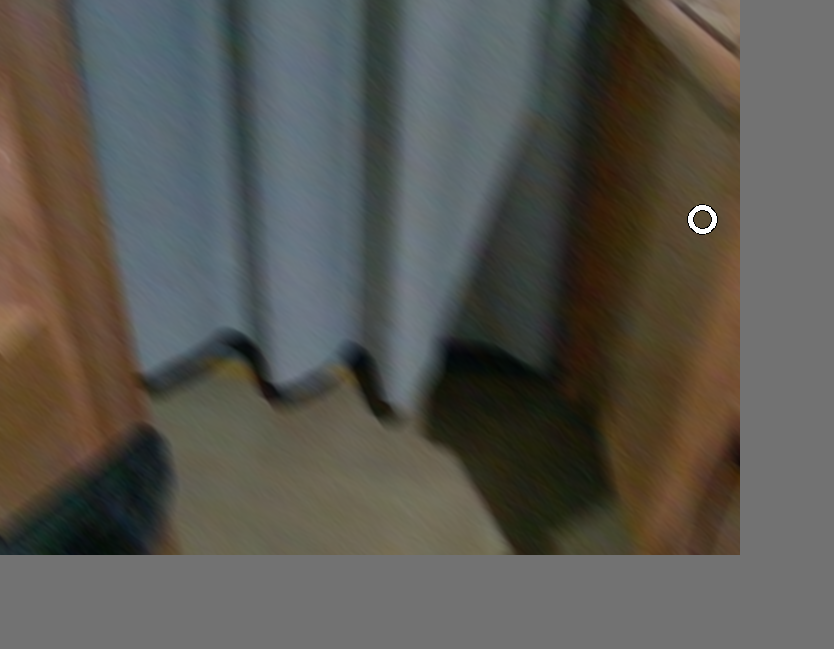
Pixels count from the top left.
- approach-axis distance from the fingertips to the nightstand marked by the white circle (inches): 12
